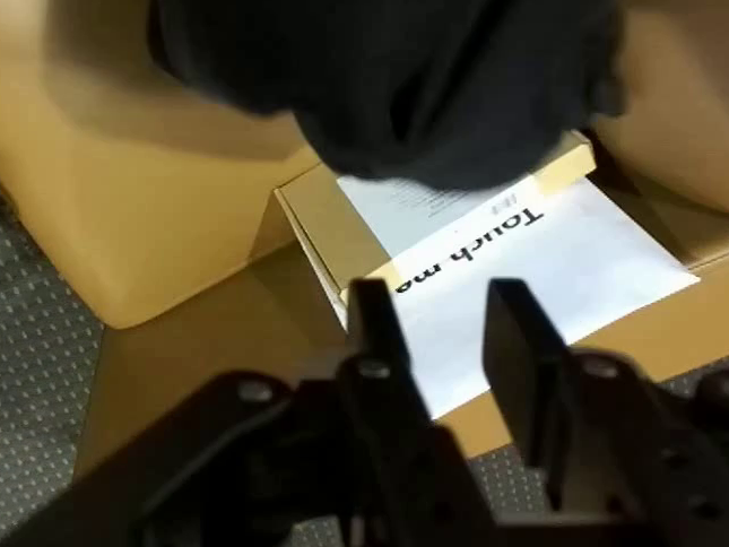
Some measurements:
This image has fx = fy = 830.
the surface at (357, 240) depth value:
68.8 centimeters
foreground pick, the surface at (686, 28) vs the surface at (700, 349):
The surface at (686, 28)
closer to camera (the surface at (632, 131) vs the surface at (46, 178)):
The surface at (632, 131)
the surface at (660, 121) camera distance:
60.1 centimeters
